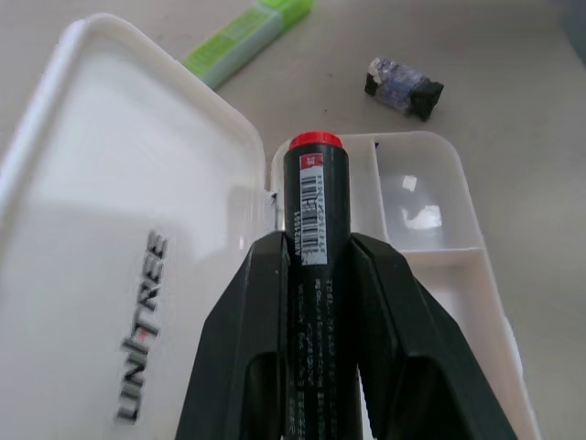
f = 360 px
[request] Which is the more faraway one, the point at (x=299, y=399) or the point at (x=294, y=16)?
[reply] point at (x=294, y=16)
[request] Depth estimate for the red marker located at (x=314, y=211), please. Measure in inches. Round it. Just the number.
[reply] 3
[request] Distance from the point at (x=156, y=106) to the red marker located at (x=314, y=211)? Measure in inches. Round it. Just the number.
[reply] 3
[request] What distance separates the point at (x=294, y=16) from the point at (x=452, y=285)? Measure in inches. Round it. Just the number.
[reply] 8
